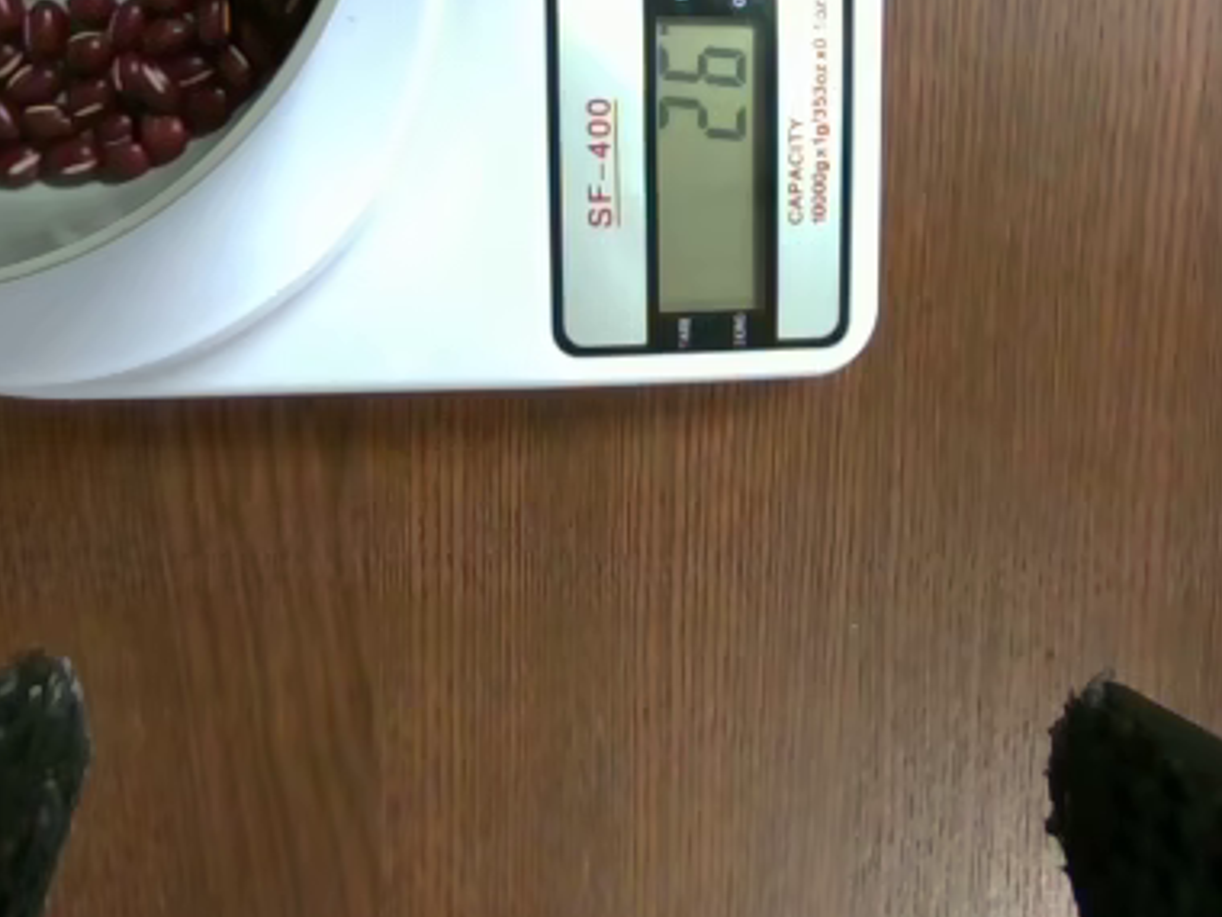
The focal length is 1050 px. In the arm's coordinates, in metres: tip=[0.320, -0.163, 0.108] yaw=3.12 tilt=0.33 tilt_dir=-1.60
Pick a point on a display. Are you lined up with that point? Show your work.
Display: pixel (709, 252)
Going straight down, the gripper lands at: (579, 457)
Gap right in the image ≈ 0.023 m
Gap up in the image ≈ 0.043 m
Image right, in the arm's axes = (cos(yaw), sin(yaw)) = (cos(3.12), sin(3.12)) = (-1.000, 0.022)
Image up, in the arm's axes = (-sin(yaw), cos(yaw)) = (-0.022, -1.000)
Move = gap right × image right + gap up × image up = 0.023 × (-1.000, 0.022) + 0.043 × (-0.022, -1.000) = (-0.024, -0.042) m
Target = tip + move = (0.320, -0.163) + (-0.024, -0.042) = (0.296, -0.205) m
Distance to move = √((-0.024)² + (-0.042)²) = 0.048 m
Lined up (within 0.02 m)? 0.048 ≥ 0.02, so no
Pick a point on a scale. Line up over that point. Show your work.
Scale: pixel (538, 197)
Going straight down, the gripper lands at: (579, 457)
Gap right in the image ≈ -0.008 m
Gap up in the image ≈ 0.052 m
Image right, in the arm's axes = (cos(yaw), sin(yaw)) = (cos(3.12), sin(3.12)) = (-1.000, 0.022)
Image up, in the arm's axes = (-sin(yaw), cos(yaw)) = (-0.022, -1.000)
Move = gap right × image right + gap up × image up = -0.008 × (-1.000, 0.022) + 0.052 × (-0.022, -1.000) = (0.007, -0.052) m
Target = tip + move = (0.320, -0.163) + (0.007, -0.052) = (0.327, -0.215) m
Distance to move = √(0.007² + (-0.052)²) = 0.052 m
Lined up before moving (within 0.02 m)? 0.052 ≥ 0.02, so no
